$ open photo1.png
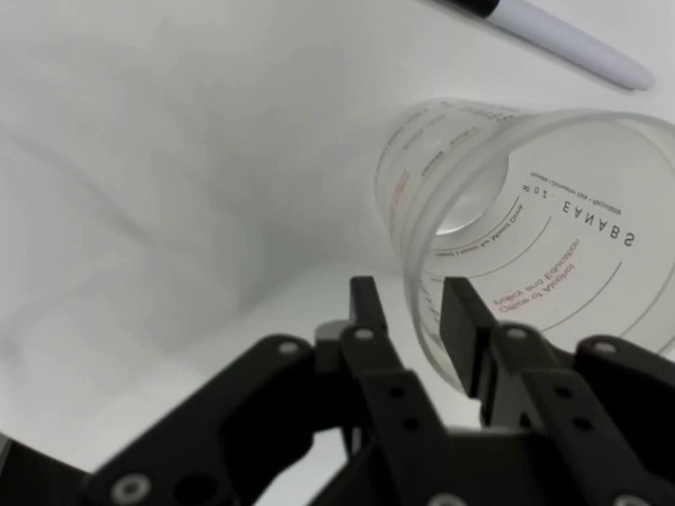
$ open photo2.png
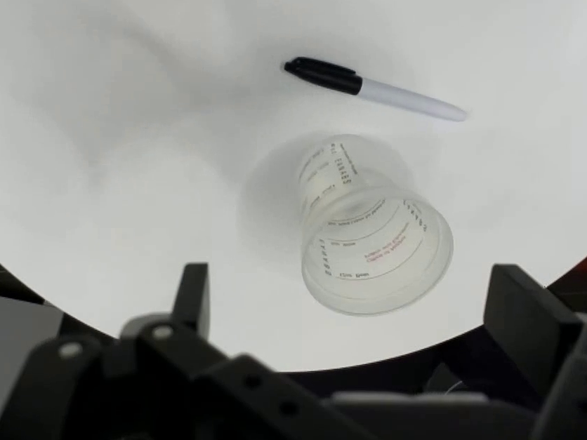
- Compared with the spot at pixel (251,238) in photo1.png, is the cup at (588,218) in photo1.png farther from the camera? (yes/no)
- No
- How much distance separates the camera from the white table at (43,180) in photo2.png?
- 0.371 m
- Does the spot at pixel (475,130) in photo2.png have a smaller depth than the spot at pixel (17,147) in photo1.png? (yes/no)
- No
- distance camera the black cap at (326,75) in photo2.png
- 0.355 m
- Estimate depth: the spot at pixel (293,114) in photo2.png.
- 0.376 m
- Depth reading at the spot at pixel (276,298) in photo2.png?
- 0.471 m
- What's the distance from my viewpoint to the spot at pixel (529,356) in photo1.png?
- 0.120 m
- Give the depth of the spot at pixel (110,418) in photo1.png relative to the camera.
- 0.274 m
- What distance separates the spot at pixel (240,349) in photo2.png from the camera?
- 0.500 m
